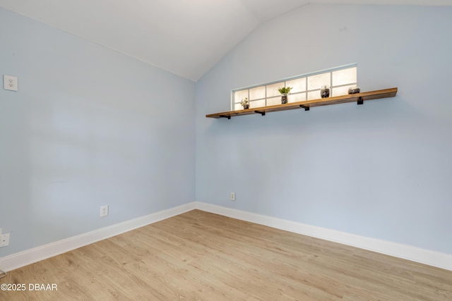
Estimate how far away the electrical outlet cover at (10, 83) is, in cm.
188.1
